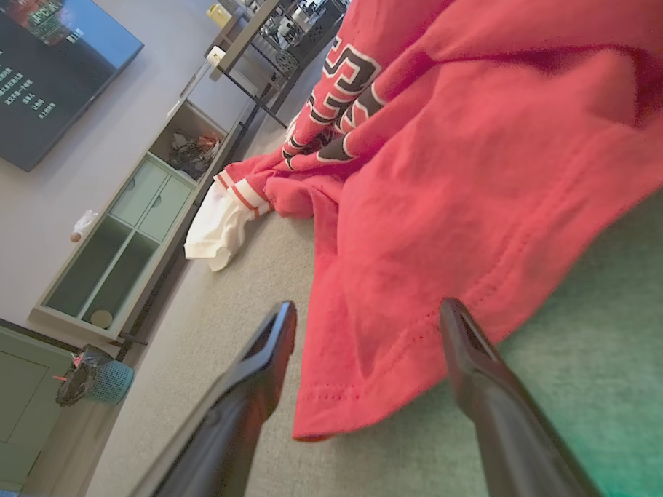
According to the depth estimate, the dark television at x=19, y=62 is 213 centimetres from the camera.
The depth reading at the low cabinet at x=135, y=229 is 201 centimetres.
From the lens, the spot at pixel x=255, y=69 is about 292 centimetres away.
